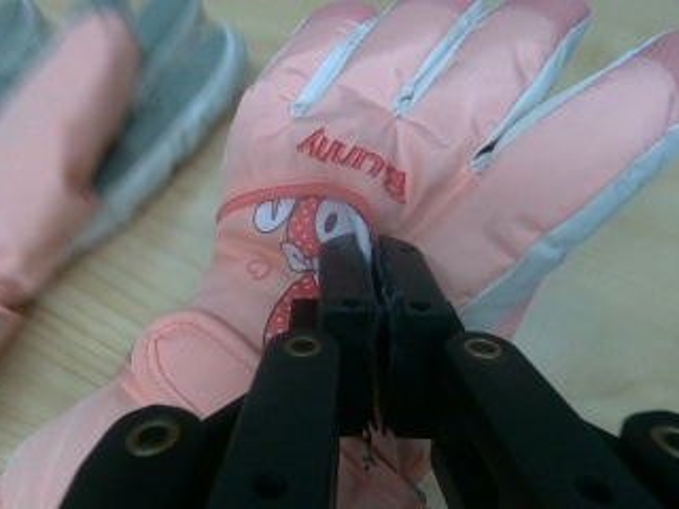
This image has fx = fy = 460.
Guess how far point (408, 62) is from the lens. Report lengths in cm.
~16.2 centimetres.
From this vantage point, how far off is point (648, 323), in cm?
~18.9 centimetres.
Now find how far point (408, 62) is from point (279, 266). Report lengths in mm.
~87 millimetres.
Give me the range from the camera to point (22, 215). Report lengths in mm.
~137 millimetres.
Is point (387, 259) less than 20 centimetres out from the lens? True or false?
True.
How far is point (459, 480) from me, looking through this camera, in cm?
~7.0 centimetres.
